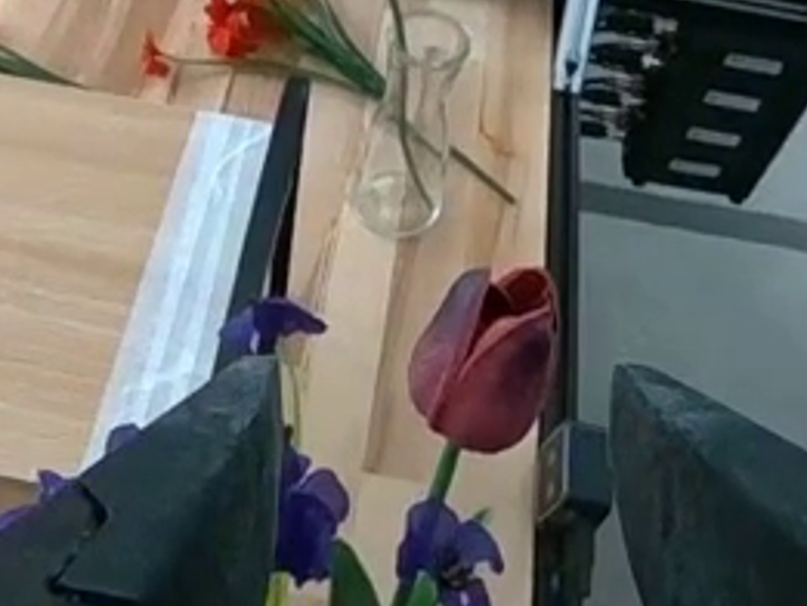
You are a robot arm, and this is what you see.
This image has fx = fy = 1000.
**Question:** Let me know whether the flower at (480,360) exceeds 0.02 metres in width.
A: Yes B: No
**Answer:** A

